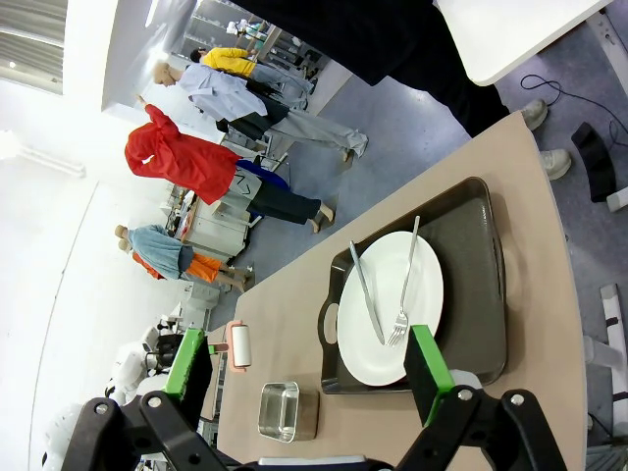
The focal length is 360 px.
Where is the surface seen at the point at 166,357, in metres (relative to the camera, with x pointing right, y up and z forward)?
(-0.409, -0.319, 0.887)

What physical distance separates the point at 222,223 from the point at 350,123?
218.9 cm

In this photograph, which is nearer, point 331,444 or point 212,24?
point 331,444

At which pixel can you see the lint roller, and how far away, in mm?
(238, 346), 858 mm

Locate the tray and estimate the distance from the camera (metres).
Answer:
(471,286), 0.450 metres

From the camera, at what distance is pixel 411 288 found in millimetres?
531

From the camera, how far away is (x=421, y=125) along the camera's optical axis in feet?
6.789

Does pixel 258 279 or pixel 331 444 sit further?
pixel 258 279

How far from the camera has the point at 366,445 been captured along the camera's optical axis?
0.516 meters

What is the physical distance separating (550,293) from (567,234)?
100.3cm

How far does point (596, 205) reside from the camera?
3.290 ft

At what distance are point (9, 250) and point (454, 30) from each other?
538.8 cm

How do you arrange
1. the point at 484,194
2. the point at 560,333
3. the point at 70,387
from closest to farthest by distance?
the point at 560,333
the point at 484,194
the point at 70,387

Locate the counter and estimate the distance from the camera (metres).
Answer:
(417, 189), 0.625 metres

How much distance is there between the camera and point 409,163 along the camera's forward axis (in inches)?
81.88

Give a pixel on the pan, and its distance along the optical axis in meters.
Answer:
(280, 411), 0.776 meters

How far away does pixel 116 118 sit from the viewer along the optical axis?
405.1 cm

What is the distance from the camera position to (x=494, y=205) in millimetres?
460

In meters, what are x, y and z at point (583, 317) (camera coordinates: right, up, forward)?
(0.913, -0.258, 0.950)

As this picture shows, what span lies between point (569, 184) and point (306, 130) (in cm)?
185.4

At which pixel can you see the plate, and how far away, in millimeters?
(389,265), 600 millimeters

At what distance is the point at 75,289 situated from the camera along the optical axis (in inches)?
160.43
